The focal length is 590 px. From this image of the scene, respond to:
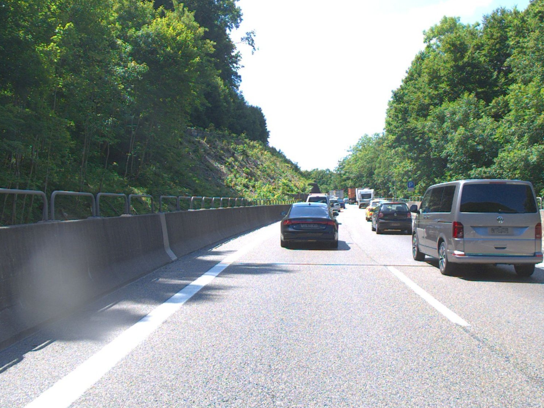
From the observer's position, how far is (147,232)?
1272cm

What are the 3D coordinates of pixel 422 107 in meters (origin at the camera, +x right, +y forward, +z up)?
(16.14, 62.73, 9.83)

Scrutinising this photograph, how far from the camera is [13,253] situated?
21.9ft

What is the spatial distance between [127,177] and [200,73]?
1510 cm

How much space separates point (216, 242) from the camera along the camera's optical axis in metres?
20.4

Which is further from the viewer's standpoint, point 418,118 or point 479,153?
point 418,118

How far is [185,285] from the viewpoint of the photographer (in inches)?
411

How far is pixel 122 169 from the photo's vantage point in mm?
60157

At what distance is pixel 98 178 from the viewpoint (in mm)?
48968

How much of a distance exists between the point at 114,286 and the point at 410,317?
4.77m

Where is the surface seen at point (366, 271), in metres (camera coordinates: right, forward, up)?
(2.01, 12.57, -1.38)

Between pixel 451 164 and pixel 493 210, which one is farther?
pixel 451 164

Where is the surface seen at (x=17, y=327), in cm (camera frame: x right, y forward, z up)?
(-269, 631, -125)

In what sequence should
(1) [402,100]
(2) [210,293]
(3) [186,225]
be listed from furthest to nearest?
(1) [402,100] → (3) [186,225] → (2) [210,293]

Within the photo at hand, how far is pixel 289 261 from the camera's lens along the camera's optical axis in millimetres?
14624

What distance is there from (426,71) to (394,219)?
3702cm

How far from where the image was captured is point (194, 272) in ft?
40.8

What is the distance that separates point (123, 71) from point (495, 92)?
111 ft

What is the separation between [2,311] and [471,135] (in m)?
50.4

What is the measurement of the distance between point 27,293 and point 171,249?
302 inches

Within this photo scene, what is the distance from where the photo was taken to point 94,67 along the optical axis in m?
46.7

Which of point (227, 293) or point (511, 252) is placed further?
point (511, 252)

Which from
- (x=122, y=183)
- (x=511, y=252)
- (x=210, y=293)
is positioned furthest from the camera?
(x=122, y=183)
